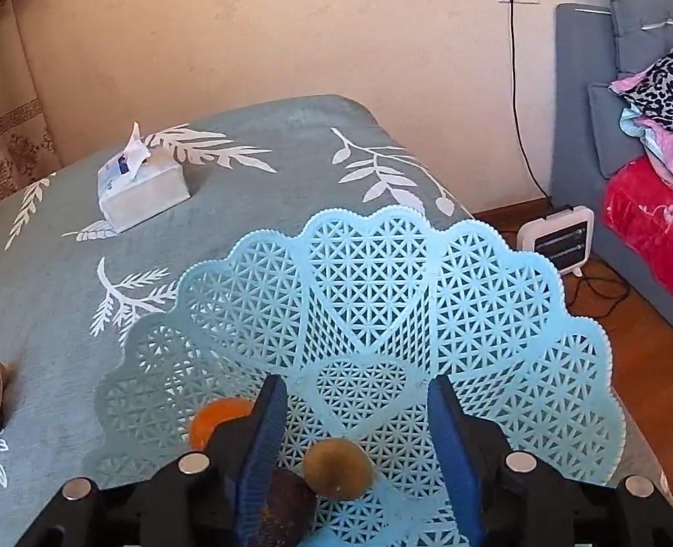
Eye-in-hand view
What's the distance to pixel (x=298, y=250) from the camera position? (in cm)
22.4 cm

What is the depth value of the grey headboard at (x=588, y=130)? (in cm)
114.1 cm

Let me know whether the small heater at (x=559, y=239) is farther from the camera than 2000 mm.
no

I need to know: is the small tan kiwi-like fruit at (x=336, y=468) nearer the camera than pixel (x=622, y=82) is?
yes

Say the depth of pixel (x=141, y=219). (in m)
0.387 m

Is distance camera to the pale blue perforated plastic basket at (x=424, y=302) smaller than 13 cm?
no

